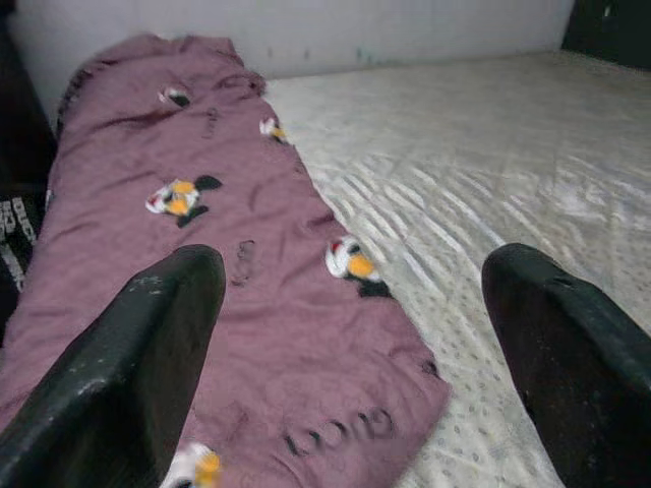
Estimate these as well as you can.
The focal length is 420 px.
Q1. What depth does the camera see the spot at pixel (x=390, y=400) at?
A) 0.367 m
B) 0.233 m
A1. A)

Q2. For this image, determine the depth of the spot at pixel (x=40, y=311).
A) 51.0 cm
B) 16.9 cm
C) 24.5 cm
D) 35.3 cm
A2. A)

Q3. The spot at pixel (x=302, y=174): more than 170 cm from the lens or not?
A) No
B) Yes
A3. A)

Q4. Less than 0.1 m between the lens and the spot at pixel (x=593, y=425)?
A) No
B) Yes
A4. B)

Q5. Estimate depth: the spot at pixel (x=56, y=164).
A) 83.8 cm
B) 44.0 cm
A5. A)

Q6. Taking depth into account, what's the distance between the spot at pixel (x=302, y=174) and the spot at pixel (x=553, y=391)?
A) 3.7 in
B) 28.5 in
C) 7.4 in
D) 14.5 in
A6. B)

